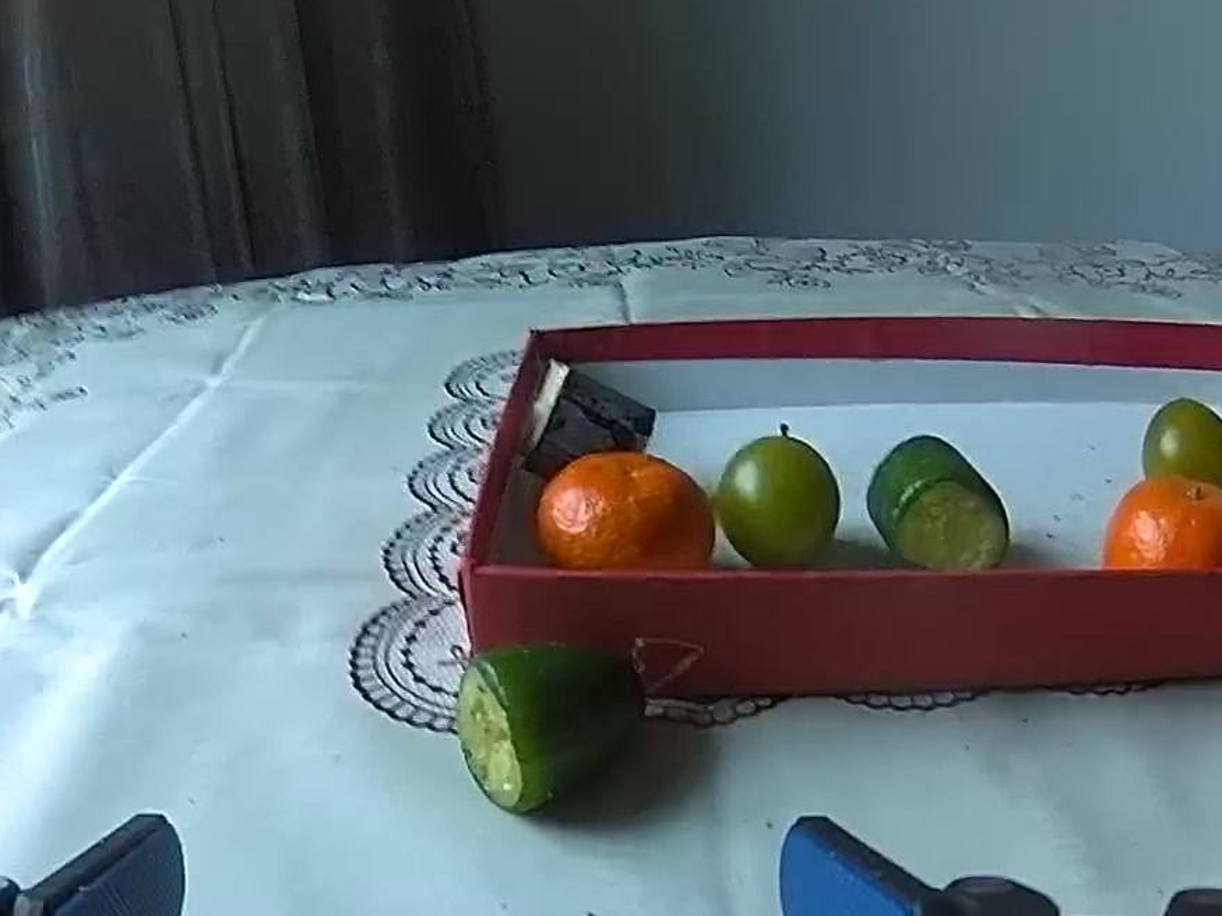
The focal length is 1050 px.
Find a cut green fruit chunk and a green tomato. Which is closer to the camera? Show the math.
Cut green fruit chunk: at (548, 714), depth ~ 19.6 cm
Green tomato: at (773, 500), depth ~ 25.9 cm
Depths: 19.6 < 25.9
Closer: cut green fruit chunk
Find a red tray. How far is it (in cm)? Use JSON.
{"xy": [1052, 405], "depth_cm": 35.7}
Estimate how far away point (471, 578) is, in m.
0.224
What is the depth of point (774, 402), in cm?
37.6
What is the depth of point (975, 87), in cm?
102.7
